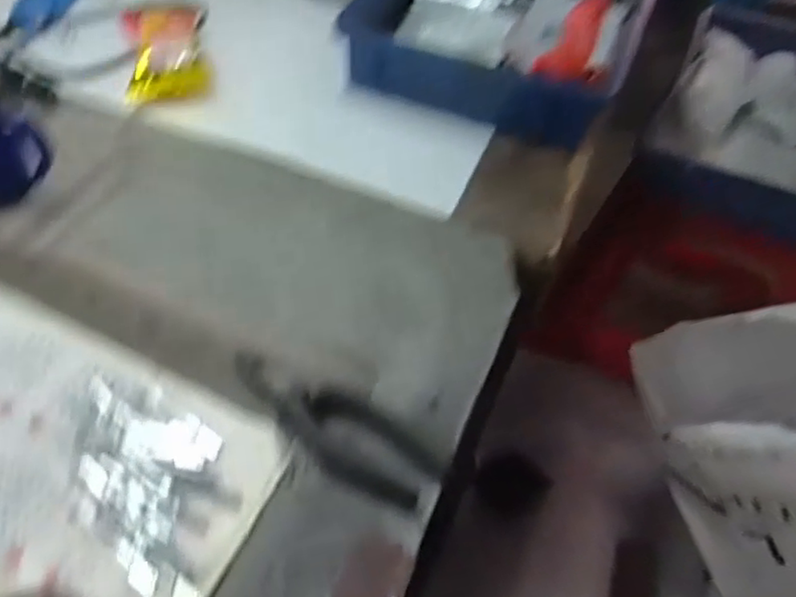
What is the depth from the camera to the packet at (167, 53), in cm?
71.2
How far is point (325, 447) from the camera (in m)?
0.426
